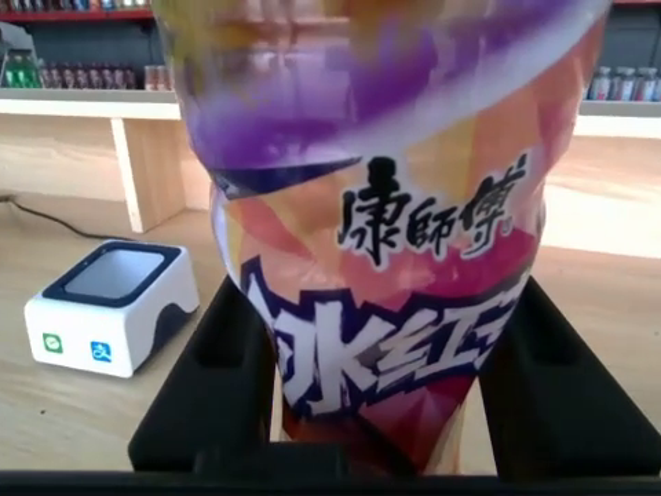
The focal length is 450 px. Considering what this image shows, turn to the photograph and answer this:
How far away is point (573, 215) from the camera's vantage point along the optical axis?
47.0cm

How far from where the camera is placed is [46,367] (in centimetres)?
33.5

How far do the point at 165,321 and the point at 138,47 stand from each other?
7.838 ft

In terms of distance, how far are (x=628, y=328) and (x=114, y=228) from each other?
616 mm

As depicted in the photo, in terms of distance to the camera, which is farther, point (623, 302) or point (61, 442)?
point (623, 302)

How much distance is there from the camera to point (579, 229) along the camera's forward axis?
475 mm

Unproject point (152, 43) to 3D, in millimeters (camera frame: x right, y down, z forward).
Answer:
(-900, -1035, 2278)

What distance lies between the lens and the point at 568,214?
471 millimetres

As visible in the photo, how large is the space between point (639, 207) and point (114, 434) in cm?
50.0

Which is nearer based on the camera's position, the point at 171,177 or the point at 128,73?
the point at 171,177

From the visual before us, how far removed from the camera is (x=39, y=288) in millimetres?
435

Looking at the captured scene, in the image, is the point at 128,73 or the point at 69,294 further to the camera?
the point at 128,73

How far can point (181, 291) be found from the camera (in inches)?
15.45

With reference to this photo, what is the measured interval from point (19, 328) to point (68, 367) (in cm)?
8.2

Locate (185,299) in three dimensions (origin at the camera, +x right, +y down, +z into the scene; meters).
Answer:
(-0.128, 0.046, 0.400)

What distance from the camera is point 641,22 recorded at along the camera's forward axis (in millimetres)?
1643

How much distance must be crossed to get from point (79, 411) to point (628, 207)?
20.25 inches

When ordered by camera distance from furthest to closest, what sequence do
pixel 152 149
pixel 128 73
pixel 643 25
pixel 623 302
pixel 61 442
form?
pixel 128 73 > pixel 643 25 > pixel 152 149 > pixel 623 302 > pixel 61 442

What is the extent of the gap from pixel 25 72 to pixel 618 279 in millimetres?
2739

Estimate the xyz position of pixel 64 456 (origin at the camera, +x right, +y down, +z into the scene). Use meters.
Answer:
(-0.153, 0.120, 0.258)

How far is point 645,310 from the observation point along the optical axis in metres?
0.38

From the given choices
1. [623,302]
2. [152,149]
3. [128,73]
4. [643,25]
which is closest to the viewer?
[623,302]

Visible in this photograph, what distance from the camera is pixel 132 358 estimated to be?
322 millimetres
